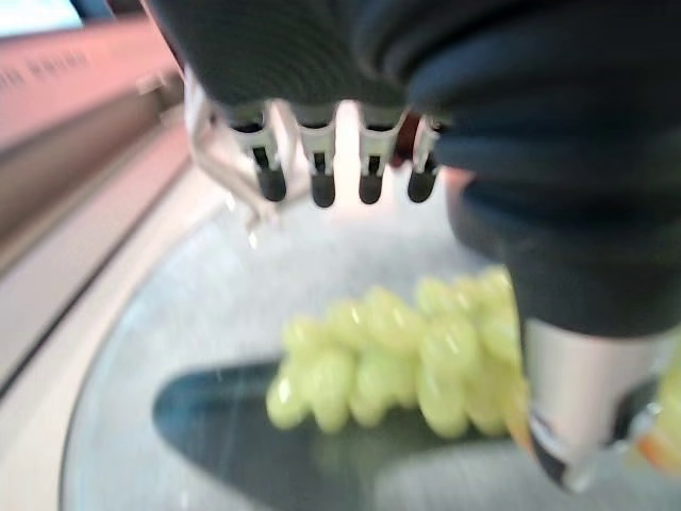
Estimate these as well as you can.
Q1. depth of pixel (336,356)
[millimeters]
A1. 177 mm.

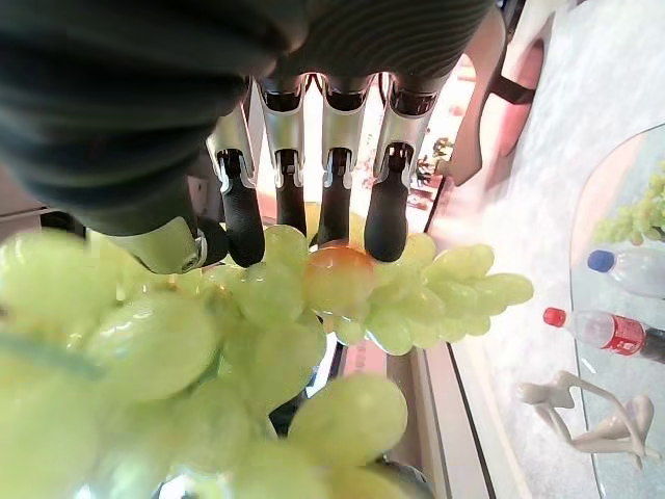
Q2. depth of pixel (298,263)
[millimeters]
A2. 92 mm.

